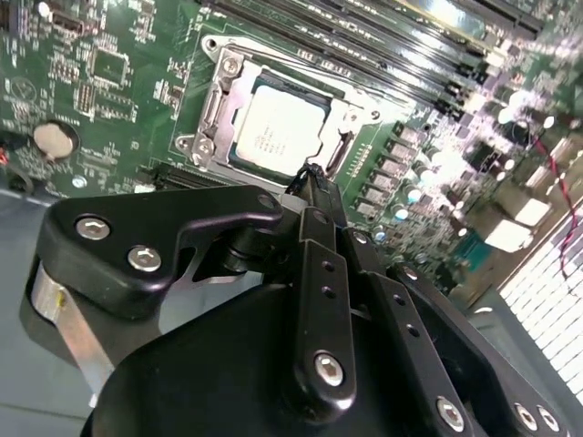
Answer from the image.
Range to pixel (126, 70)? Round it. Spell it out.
nineteen centimetres
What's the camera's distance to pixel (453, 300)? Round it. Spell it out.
twenty-five centimetres
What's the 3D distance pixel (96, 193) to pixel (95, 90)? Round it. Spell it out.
six centimetres
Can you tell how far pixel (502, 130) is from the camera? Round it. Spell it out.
twenty-one centimetres
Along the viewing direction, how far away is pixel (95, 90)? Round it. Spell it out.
nineteen centimetres
